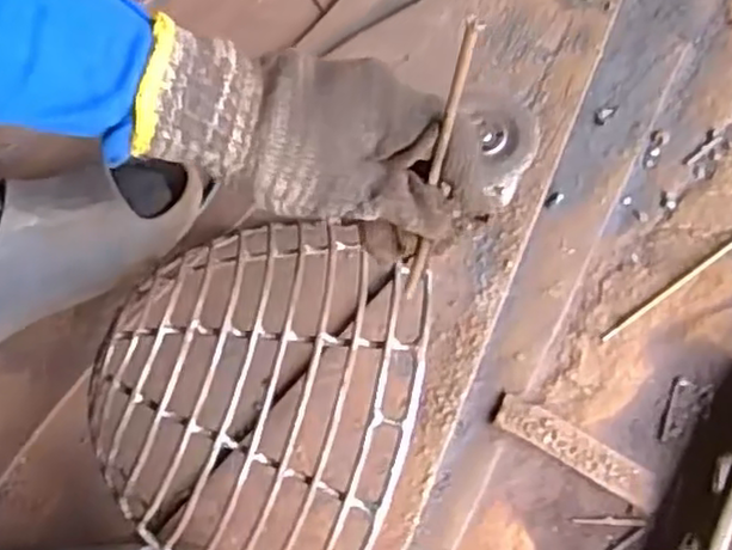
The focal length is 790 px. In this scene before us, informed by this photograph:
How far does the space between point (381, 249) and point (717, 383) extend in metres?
0.30

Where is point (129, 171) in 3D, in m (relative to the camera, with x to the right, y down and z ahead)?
(-0.177, -0.078, 0.605)

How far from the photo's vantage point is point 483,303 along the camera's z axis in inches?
22.72

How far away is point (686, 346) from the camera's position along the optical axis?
583mm

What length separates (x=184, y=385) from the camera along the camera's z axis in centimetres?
48.6

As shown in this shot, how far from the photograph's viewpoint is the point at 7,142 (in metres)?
0.69

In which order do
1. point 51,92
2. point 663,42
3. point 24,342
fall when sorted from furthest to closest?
point 663,42 > point 24,342 > point 51,92

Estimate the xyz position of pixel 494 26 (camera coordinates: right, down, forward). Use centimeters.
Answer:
(10.9, -20.8, 66.0)

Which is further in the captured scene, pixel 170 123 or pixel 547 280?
pixel 547 280

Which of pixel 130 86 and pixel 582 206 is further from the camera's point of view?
pixel 582 206

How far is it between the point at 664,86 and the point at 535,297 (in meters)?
0.22

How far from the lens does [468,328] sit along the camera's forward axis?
571 millimetres

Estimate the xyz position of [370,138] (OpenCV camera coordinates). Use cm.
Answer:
(0.2, -6.5, 37.4)

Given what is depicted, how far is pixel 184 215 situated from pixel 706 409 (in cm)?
40.8

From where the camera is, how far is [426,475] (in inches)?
21.16

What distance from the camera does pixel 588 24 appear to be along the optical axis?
25.41 inches

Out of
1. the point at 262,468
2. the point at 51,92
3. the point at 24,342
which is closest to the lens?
the point at 51,92

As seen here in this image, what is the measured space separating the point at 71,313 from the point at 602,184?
0.43 m

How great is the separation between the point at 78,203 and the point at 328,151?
0.27m

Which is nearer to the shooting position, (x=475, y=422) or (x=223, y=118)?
(x=223, y=118)

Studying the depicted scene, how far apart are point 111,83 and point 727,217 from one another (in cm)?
47.4

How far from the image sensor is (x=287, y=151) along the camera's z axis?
1.202 ft

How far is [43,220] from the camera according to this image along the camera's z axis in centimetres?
55.5
